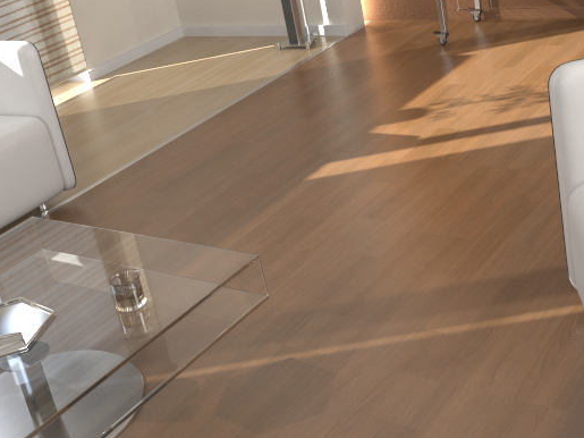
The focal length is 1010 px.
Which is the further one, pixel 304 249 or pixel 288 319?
pixel 304 249

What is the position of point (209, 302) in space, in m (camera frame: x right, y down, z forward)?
(-0.20, 0.20, 2.42)

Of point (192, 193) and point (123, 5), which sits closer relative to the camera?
point (192, 193)

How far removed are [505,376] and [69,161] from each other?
6.88 feet

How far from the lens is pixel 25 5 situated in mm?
5163

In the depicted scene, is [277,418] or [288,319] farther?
[288,319]

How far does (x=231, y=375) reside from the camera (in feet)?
8.63

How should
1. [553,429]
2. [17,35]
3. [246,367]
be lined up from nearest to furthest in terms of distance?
[553,429], [246,367], [17,35]

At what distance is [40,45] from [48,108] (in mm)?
1632

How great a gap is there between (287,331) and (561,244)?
2.74 ft

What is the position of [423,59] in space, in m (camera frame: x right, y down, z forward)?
(0.62, -0.76, 4.75)

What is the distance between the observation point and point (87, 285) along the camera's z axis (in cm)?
258

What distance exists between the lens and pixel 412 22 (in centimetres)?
540

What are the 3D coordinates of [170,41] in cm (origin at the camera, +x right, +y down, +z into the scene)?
(-74, -108, 604)

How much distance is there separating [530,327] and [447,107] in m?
1.71

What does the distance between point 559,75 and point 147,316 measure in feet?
3.62

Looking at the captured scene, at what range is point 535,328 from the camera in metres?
2.56

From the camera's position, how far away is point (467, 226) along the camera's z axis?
313 centimetres

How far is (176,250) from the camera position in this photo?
8.74 ft

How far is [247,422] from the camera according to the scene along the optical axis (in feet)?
7.98

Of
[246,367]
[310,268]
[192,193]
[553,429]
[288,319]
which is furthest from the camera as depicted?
[192,193]

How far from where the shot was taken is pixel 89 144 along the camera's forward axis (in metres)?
4.57

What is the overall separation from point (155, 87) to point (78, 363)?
3.14 metres
